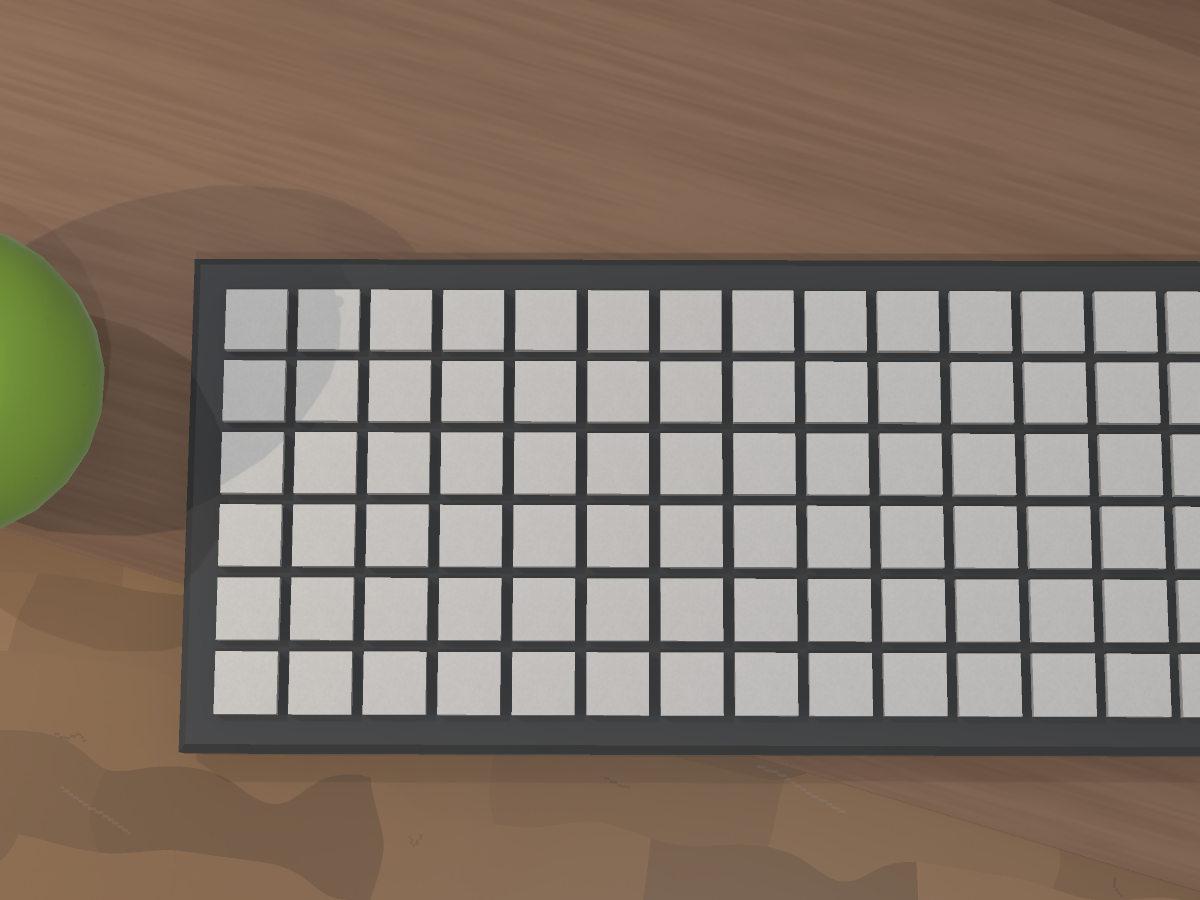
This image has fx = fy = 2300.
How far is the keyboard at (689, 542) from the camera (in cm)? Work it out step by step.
Real size ≈ 13.0 cm
Endpoints: (689, 754), (690, 260)
Size in pixels = √((690 − 689)² + (754 − 260)²) = 494 px
Depth = focal length × real size ÷ size in pixels = 2300 × 13.0 ÷ 494 = 60.5 cm
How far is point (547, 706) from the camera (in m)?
0.586
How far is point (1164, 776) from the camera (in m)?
0.600
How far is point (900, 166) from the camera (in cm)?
62.7
